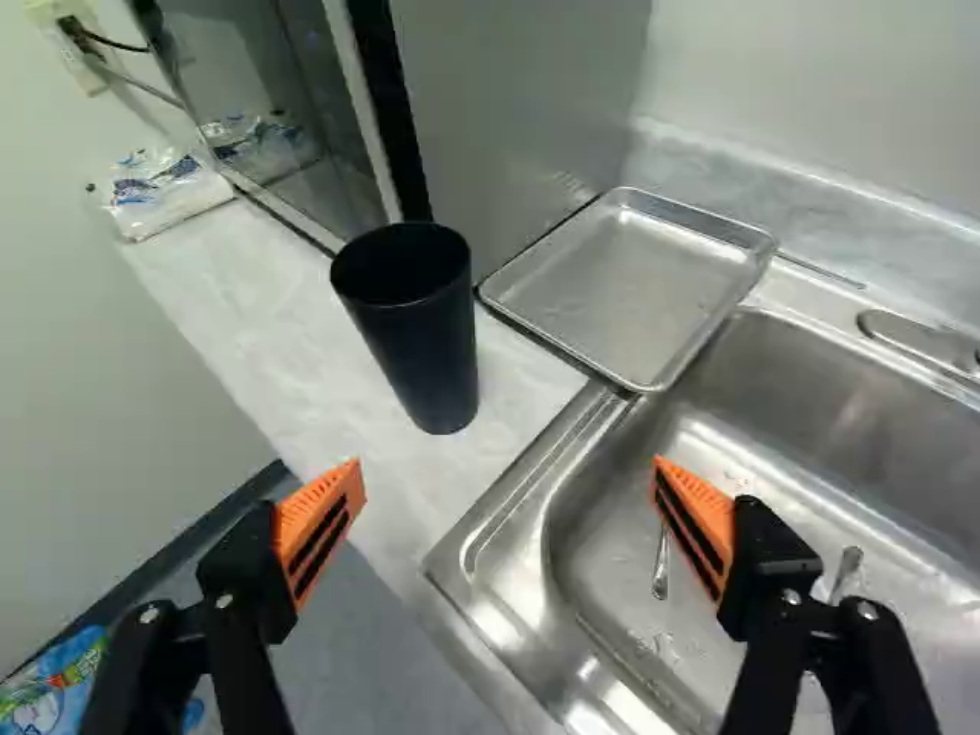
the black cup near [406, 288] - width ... 7.6 cm
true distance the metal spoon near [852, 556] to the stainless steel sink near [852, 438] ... 15.7 cm
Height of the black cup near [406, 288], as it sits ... 17.2 cm
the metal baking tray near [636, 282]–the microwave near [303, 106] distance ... 38.5 cm
